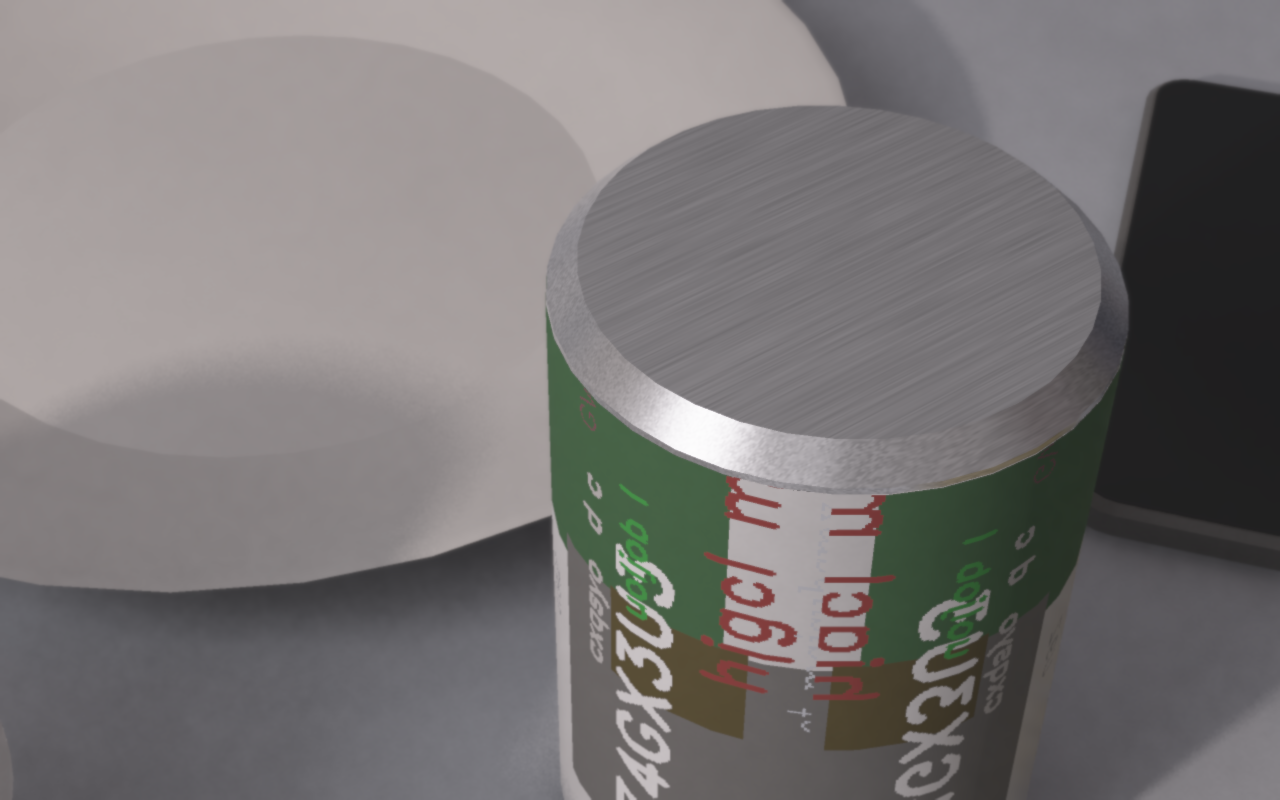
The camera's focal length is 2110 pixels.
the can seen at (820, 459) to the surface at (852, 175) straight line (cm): 5.2
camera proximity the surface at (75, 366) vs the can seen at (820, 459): can seen at (820, 459)
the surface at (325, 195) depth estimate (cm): 44.7
